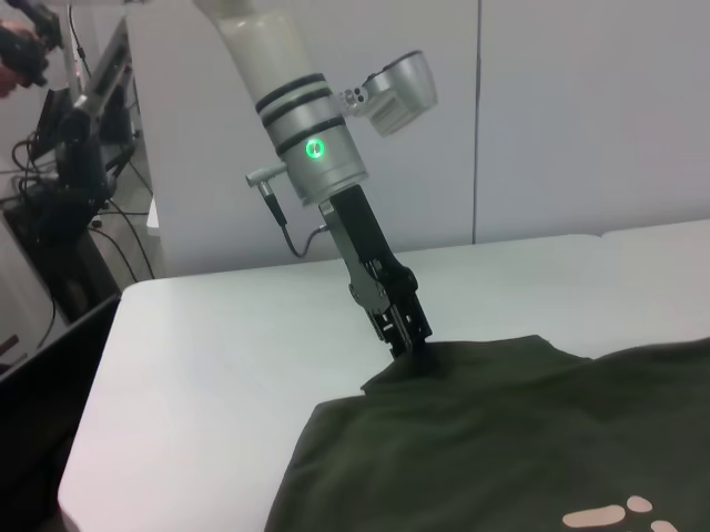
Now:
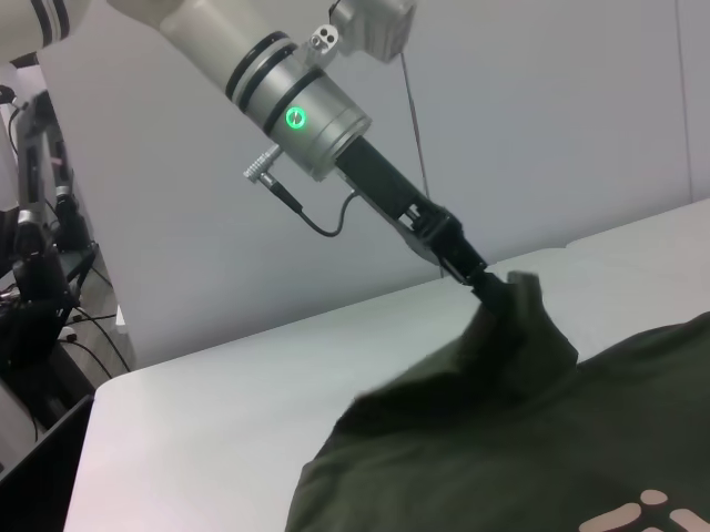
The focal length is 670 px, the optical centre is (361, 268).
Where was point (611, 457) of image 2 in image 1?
[606, 457]
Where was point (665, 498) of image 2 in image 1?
[649, 506]
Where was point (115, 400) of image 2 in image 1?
[139, 306]
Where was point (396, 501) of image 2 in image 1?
[393, 458]
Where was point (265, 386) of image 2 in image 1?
[285, 320]
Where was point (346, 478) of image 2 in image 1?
[350, 426]
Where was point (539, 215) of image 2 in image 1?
[582, 200]
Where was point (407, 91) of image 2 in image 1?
[476, 51]
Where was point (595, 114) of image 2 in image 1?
[661, 108]
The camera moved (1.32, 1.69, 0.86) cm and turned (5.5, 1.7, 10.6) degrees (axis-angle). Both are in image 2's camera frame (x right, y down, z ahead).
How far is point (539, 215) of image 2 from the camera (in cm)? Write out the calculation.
In image 1: (582, 200)
Lens distortion: small
Corrected for the turn = (582, 200) rotated by (-5.5, -1.7, -10.6) degrees = (549, 228)
Shift in y = 228 − 215 = 13 px
Pixels from centre = 228 − 268 = -40 px
Depth = (focal length × move down − pixels from centre × move ahead) ÷ shift = (670 × 1.69 − (-40) × 0.86) ÷ 13 = (1132.3 − (-34.4)) ÷ 13 = 1166.7 ÷ 13 = 89.7 cm
